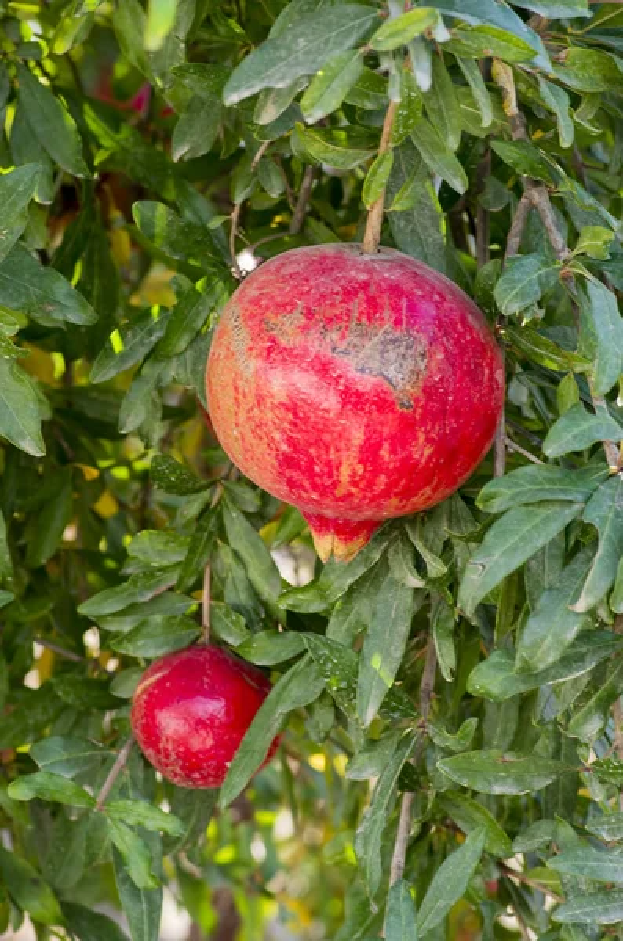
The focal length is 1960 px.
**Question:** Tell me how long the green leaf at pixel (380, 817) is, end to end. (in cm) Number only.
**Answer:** 5.4

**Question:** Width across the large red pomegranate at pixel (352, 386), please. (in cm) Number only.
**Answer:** 8.7

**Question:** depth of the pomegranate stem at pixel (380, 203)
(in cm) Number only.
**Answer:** 58.7

